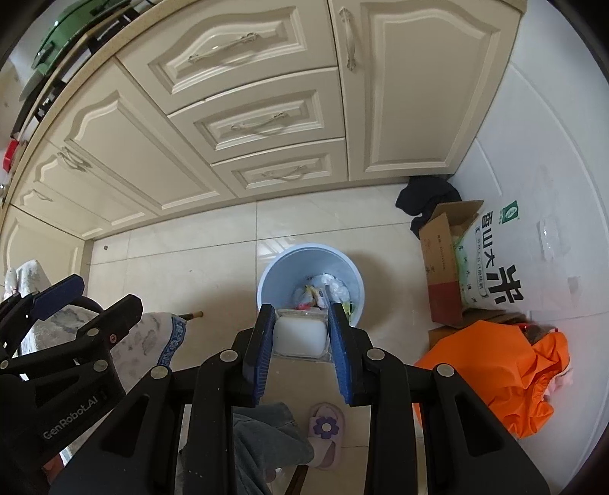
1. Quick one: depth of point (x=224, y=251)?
85.4 cm
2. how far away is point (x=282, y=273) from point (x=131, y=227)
91.7 cm
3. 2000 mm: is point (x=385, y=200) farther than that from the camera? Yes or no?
no
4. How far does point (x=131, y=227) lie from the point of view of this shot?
97.7 cm
